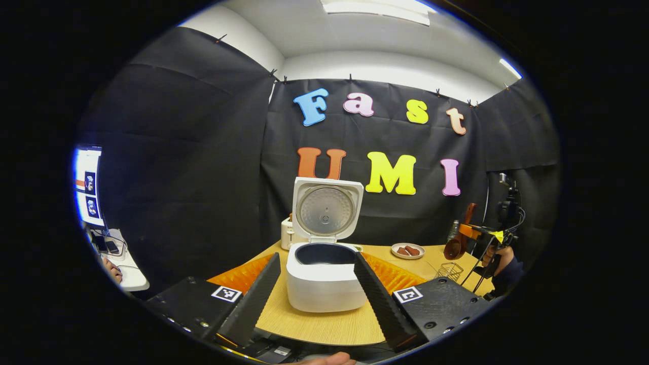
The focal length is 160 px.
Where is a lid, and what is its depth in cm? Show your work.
Pixel: (327, 198)
Opposite edges: (293, 208), (359, 212)
Apparent size = sqrt((359 - 293)^2 + (212 - 208)^2) = 66 px
Real size: about 21.8 cm
Distance = focal length * real size / apparent size = 160 * 21.8 / 66 = 52.8 cm
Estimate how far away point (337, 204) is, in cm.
51.3
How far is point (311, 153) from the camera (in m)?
1.05
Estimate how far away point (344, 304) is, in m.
0.27
